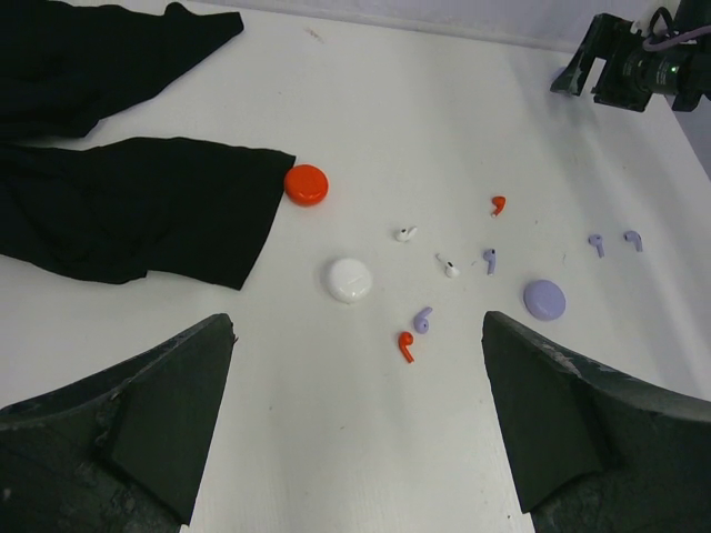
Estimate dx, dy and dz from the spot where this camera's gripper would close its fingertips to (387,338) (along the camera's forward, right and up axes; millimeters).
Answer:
(301, 28, -56)

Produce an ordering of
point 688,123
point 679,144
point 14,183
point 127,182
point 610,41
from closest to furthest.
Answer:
1. point 14,183
2. point 127,182
3. point 610,41
4. point 679,144
5. point 688,123

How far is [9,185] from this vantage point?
353 mm

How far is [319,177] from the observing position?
486 millimetres

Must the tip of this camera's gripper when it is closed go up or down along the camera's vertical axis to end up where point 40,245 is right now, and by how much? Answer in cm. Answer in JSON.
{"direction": "up", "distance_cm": 3.5}

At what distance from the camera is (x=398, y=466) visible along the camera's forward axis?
40.3 centimetres

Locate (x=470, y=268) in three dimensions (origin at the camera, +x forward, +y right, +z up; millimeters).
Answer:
(515, 128, -3)

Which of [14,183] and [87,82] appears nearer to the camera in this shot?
[14,183]

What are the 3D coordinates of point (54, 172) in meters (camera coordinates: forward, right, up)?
(0.389, -0.279, 0.085)

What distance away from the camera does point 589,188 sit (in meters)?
0.629

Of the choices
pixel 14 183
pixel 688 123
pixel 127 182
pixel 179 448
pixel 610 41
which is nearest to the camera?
pixel 179 448

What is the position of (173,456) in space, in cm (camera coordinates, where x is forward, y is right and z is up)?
(10.2, -4.5, -4.5)

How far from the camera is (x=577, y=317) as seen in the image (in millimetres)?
530

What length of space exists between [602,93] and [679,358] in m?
0.363

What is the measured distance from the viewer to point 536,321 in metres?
0.511

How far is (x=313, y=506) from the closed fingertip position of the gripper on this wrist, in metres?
0.293

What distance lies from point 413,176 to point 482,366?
24.5 cm

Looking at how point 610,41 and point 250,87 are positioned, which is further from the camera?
point 610,41

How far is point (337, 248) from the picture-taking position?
0.476m

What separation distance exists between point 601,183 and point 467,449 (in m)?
0.450

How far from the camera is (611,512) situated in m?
0.075

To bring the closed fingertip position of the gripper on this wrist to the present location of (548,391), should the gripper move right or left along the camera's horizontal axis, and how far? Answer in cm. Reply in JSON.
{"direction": "right", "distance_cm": 4.4}

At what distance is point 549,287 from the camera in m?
0.517

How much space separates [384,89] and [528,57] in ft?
0.962

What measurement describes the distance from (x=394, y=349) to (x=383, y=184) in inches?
7.94

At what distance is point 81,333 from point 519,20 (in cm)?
74.1
